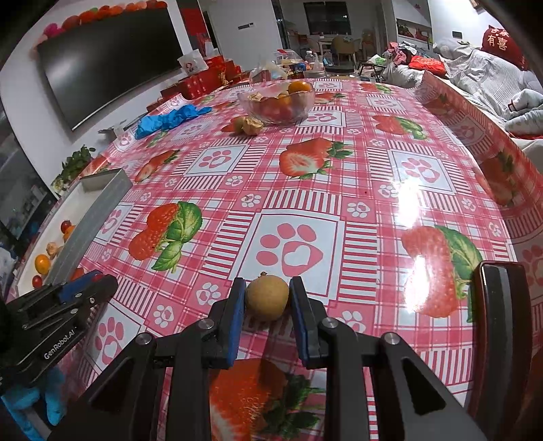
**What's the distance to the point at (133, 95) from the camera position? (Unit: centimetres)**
155 centimetres

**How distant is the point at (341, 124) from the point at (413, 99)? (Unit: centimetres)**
28 centimetres

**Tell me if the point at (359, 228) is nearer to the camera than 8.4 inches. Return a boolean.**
true

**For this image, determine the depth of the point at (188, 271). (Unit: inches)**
6 inches

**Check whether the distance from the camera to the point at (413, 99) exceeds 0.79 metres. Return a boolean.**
false

